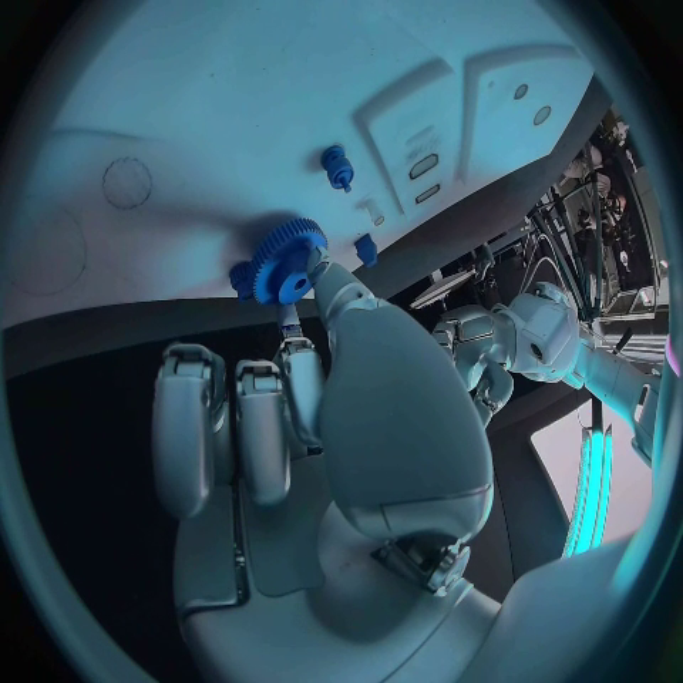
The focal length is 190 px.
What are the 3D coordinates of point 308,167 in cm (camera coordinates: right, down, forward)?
(-1.6, -7.6, 8.7)

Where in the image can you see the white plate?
(215, 115)

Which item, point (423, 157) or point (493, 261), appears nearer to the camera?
point (423, 157)

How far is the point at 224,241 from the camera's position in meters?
0.104

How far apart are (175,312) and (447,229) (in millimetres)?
374

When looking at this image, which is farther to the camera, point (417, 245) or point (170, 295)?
point (417, 245)

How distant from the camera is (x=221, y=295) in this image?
156mm

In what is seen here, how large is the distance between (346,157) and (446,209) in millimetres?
175

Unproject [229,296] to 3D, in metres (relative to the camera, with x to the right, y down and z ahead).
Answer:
(-0.104, -0.035, 0.166)

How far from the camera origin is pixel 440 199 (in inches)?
6.14

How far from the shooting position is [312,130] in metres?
0.068

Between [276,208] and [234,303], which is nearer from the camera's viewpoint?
[276,208]

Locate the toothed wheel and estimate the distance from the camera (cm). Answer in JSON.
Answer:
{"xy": [281, 262], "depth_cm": 11.4}

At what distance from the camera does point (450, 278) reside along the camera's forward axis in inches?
51.81

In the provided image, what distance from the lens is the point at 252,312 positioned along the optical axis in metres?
0.245

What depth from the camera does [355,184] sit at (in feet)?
0.369

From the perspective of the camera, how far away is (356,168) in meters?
0.100
